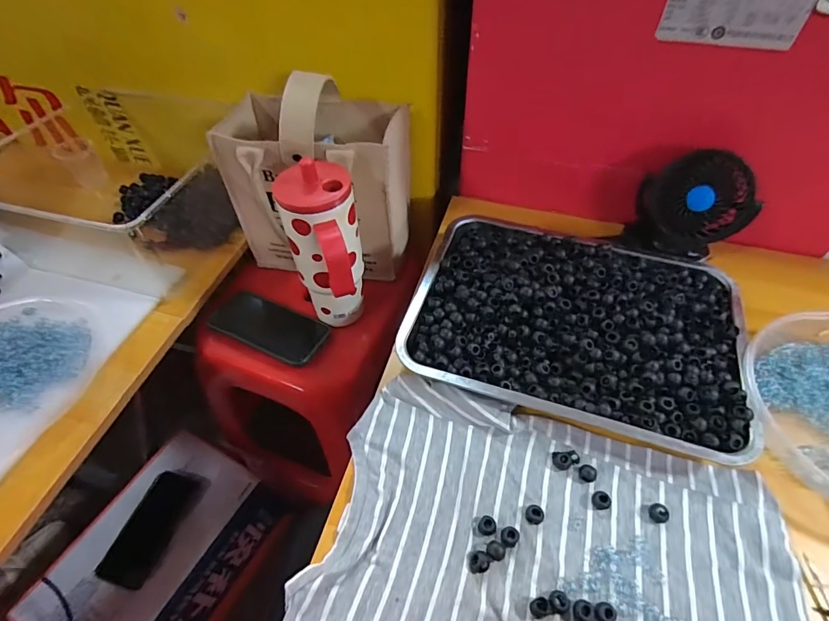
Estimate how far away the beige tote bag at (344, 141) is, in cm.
60.8
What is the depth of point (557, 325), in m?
0.464
